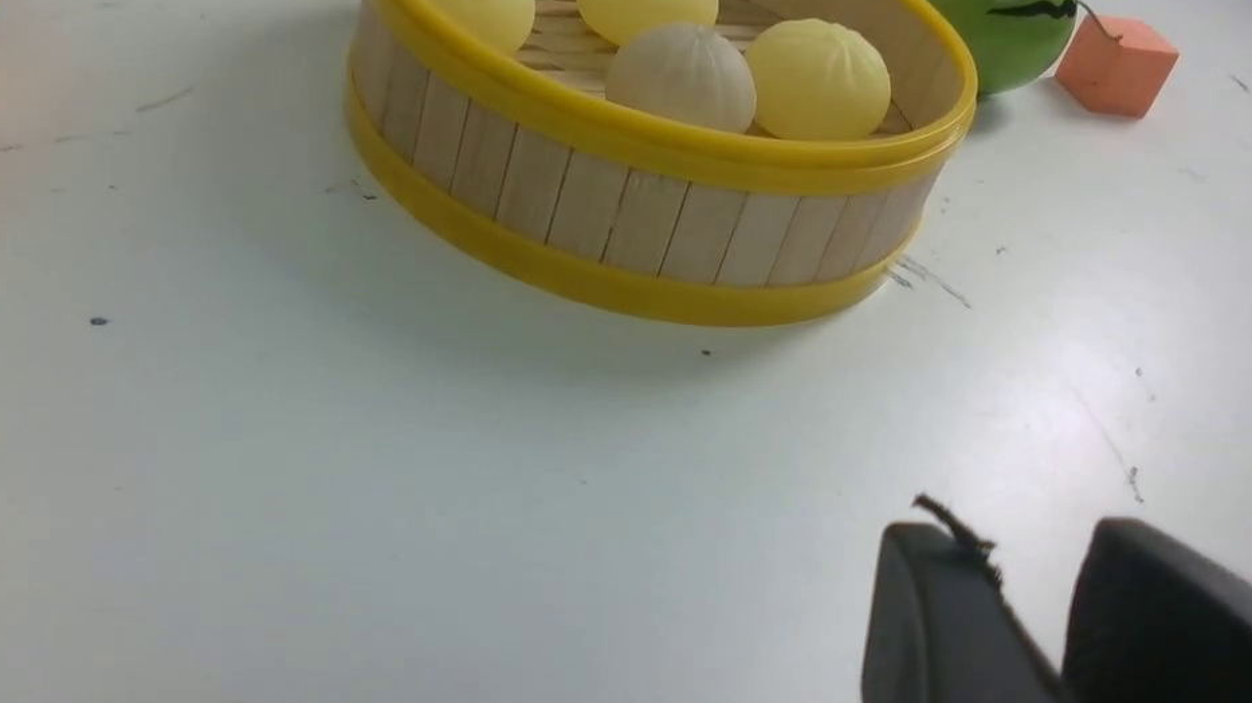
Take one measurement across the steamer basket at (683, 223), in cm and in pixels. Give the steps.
True size ≈ 19.6 cm
Edge pixels: (361, 14), (934, 178)
Apparent size = √((934 − 361)² + (178 − 14)²) = 596 px
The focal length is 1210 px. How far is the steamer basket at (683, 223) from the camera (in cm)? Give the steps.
Distance = focal length × true size / apparent size = 1210 × 19.6 / 596 = 39.8 cm
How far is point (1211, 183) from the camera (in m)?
0.57
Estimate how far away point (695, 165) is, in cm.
35.4
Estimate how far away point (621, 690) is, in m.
0.28
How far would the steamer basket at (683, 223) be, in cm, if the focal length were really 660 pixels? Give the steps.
Distance = focal length × true size / apparent size = 660 × 19.6 / 596 = 21.7 cm
